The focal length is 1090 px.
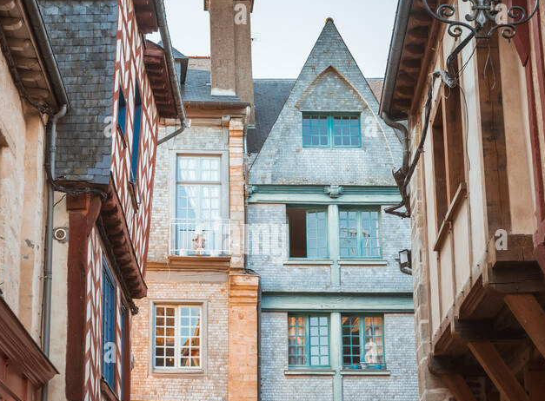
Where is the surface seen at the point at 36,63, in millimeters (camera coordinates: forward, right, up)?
(10118, -2186, 1262)

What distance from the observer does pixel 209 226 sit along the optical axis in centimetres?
2248

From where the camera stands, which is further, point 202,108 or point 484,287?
point 202,108

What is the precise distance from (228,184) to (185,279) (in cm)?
219

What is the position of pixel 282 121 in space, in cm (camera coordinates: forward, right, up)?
(2377, 22, 169)

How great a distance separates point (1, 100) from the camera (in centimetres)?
954

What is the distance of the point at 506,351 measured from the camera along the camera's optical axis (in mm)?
9124

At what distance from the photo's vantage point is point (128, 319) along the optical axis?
15450mm

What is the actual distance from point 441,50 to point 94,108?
3.77 meters

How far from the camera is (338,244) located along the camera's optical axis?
22.8 metres

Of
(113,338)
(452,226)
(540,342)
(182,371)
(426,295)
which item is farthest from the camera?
(182,371)

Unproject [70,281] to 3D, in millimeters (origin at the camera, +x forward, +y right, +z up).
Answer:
(10970, -2048, -823)

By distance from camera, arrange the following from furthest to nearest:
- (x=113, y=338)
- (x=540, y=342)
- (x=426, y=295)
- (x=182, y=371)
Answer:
(x=182, y=371) > (x=113, y=338) > (x=426, y=295) > (x=540, y=342)

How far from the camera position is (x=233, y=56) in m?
23.8

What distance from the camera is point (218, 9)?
2419 cm

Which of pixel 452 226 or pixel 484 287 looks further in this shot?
pixel 452 226

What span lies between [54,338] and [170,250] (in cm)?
1131

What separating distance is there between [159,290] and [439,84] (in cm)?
1322

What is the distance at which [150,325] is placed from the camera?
2173cm

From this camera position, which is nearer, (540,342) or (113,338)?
(540,342)

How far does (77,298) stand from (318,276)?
39.4 feet

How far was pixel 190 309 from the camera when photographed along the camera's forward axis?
2203cm

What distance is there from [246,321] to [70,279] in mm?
11005
